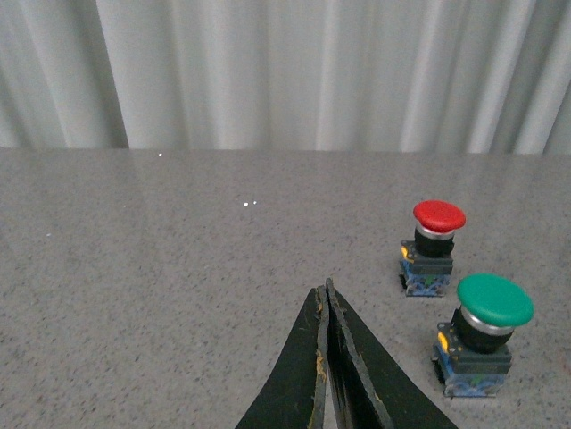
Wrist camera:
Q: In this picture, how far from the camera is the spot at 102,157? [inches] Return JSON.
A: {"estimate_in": 22.8}
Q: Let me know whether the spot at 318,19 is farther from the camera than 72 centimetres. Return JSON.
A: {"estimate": false}
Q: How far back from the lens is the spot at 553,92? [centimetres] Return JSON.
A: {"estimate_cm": 54.0}
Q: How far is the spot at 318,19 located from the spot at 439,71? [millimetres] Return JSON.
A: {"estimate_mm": 198}
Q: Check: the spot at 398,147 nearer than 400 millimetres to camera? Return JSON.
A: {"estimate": false}
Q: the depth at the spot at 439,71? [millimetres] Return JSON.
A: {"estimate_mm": 532}
